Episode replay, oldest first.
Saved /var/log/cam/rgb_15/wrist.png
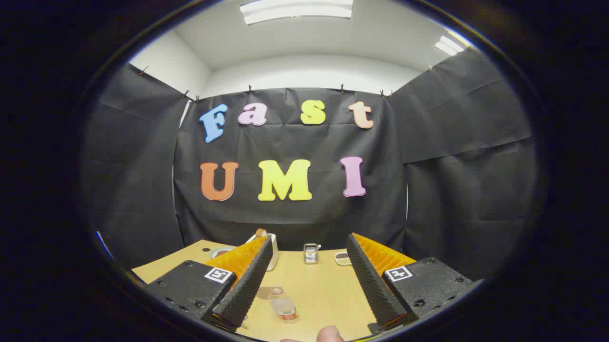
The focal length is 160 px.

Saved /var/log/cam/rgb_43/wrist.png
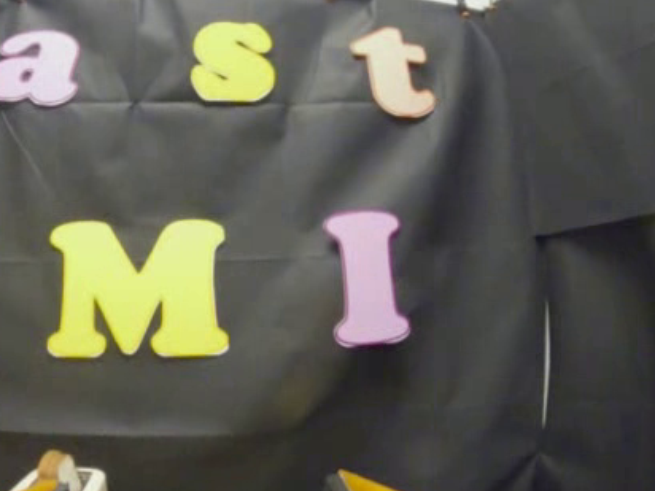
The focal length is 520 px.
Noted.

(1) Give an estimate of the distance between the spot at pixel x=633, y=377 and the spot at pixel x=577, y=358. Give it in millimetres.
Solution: 155 mm.
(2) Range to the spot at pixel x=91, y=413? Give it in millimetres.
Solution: 850 mm.
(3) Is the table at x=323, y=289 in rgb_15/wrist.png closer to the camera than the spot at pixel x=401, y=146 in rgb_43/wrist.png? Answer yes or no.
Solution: Yes.
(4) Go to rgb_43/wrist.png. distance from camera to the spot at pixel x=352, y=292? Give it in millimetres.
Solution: 1033 mm.
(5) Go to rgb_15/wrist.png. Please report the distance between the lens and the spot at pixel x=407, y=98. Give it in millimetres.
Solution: 916 mm.
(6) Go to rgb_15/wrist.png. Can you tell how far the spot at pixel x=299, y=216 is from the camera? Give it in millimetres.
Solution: 962 mm.
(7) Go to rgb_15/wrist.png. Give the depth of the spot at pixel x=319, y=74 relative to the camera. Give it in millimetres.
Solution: 1380 mm.
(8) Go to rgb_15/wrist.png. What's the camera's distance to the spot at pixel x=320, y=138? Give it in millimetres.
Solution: 1105 mm.
